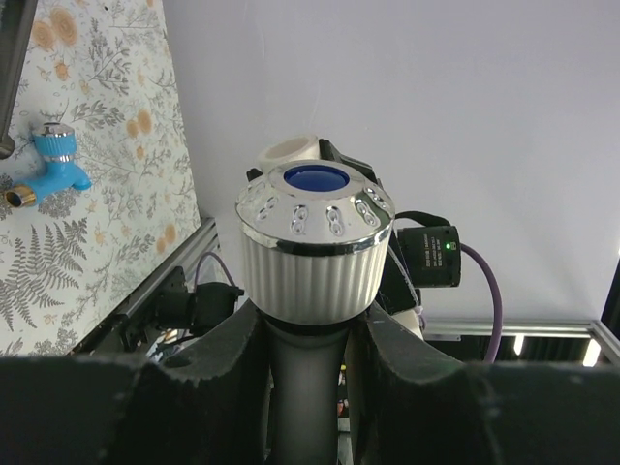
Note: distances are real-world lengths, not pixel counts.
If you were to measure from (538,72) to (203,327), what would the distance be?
2.479 feet

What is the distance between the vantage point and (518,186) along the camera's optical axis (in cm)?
80.0

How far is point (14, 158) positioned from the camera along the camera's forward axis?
1.254ft

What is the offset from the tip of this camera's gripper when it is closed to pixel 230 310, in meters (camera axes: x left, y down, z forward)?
(0.134, 0.102, 0.450)

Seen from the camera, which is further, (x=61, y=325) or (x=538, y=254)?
(x=538, y=254)

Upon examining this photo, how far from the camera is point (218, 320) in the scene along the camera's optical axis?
0.594m

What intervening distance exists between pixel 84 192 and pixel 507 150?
2.476 feet

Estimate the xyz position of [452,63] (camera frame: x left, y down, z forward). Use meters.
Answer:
(-0.260, -0.323, 0.715)

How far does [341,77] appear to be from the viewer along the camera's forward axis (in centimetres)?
74.7

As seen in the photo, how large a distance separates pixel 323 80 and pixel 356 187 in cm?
72.5

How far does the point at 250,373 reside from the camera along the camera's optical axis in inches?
3.68

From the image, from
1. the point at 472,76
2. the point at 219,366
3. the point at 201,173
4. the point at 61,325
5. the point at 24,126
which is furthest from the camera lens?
the point at 201,173

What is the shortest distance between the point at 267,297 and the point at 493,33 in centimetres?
78.1

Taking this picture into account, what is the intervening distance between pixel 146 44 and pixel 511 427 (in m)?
0.735

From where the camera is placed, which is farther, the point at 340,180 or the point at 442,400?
the point at 340,180

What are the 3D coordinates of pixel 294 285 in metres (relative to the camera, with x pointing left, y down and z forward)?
(0.005, 0.012, 0.087)

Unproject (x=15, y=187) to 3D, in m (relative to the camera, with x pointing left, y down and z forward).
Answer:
(0.294, -0.045, 0.367)

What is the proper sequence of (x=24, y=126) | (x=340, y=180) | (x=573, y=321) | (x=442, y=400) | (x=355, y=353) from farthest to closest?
(x=573, y=321) → (x=24, y=126) → (x=355, y=353) → (x=340, y=180) → (x=442, y=400)

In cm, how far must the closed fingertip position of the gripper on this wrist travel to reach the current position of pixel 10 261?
38.2

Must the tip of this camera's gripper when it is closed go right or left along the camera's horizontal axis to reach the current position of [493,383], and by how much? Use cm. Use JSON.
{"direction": "right", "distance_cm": 2.1}

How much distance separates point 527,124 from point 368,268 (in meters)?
0.803

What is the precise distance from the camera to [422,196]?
833 millimetres

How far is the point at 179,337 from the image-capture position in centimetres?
67.6

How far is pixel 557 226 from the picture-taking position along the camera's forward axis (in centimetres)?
82.7

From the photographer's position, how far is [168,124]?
0.694 metres

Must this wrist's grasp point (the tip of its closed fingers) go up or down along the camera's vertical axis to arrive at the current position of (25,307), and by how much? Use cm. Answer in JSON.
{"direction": "down", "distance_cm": 5.9}

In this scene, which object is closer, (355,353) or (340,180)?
(340,180)
